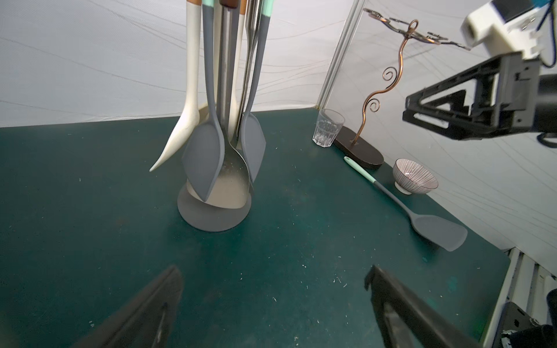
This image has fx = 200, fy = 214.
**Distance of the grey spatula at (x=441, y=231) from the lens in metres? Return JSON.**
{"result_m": 0.426}

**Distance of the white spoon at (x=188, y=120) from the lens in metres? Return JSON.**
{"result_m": 0.262}

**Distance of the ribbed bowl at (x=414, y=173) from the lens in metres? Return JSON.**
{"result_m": 0.555}

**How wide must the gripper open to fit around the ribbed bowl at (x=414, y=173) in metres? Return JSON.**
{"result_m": 0.117}

